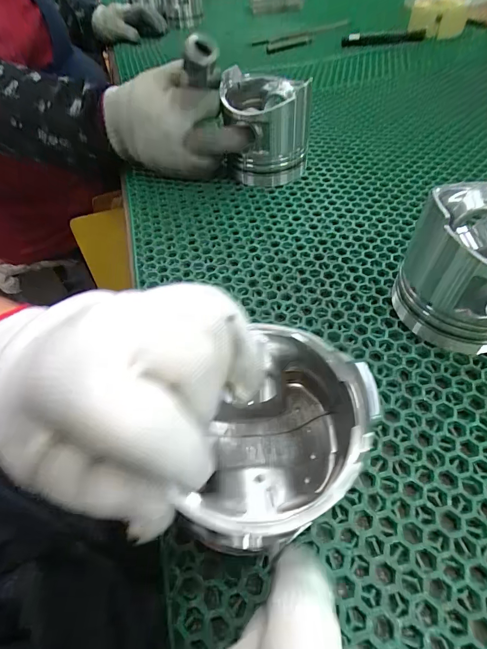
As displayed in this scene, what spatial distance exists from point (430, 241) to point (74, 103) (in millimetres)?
353

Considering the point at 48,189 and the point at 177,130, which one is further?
the point at 48,189

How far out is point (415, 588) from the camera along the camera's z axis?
16.5 centimetres

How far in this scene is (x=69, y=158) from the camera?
387mm

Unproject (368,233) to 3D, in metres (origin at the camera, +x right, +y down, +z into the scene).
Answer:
(0.113, -0.082, 0.314)

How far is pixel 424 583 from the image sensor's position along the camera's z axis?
165 millimetres

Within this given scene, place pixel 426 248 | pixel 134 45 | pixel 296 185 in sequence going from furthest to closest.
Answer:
pixel 134 45, pixel 296 185, pixel 426 248

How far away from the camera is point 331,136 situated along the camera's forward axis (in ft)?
1.402

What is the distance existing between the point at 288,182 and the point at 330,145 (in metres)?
0.095

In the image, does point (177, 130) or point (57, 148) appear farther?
point (57, 148)

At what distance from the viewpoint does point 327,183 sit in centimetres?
36.5

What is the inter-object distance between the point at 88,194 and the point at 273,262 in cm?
49.2

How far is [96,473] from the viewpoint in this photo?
4.44 inches

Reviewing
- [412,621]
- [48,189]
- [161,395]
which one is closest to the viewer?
[161,395]

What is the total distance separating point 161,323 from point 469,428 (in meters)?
0.189

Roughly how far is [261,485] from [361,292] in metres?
0.188

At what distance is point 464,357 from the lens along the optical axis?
0.765 ft

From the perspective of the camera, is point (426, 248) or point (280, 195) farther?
point (280, 195)

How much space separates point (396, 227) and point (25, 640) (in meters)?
0.403

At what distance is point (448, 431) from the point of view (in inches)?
8.10

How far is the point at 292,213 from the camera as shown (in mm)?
340

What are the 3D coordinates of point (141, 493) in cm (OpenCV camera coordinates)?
(-3.2, 5.3, 10.9)

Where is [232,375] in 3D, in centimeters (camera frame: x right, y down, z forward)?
(-0.5, 2.2, 15.0)
